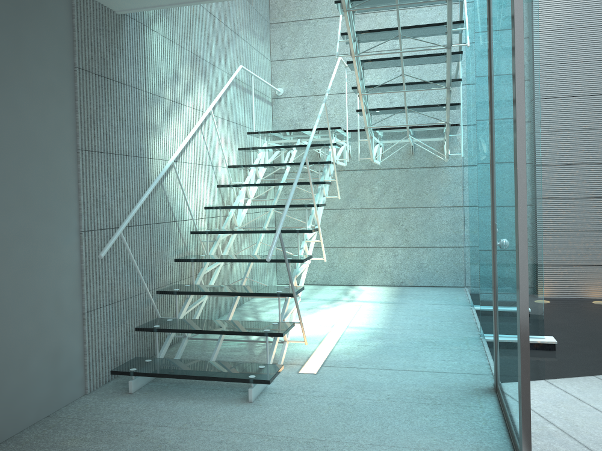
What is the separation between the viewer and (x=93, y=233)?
271 centimetres

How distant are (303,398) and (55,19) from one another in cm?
212

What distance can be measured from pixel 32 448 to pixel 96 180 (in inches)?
50.1

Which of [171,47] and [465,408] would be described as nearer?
[465,408]

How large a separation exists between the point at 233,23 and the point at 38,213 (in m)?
2.93

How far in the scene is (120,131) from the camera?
295 centimetres

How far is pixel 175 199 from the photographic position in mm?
3584

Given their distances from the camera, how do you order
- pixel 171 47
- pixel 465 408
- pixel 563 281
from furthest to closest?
pixel 563 281, pixel 171 47, pixel 465 408

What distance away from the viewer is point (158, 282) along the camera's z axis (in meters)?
3.34

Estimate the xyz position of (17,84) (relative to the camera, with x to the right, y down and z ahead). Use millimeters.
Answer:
(-1199, -597, 2237)

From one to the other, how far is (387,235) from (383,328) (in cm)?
182

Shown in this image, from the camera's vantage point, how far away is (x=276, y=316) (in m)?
4.31

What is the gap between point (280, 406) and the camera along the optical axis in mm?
2452

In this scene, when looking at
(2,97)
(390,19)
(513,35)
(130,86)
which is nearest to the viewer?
(513,35)

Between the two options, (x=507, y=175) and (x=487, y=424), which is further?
(x=487, y=424)

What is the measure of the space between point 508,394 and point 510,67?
1.26 meters

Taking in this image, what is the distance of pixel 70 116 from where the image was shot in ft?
8.42

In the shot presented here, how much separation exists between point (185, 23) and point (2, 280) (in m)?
2.31

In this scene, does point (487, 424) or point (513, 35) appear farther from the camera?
point (487, 424)

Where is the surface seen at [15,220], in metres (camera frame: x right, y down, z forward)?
(-1.19, -0.02, 2.23)

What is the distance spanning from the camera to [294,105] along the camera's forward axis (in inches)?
223

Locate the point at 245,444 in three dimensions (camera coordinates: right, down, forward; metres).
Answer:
(-0.21, 0.85, 2.09)

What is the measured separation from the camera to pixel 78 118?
2.60m
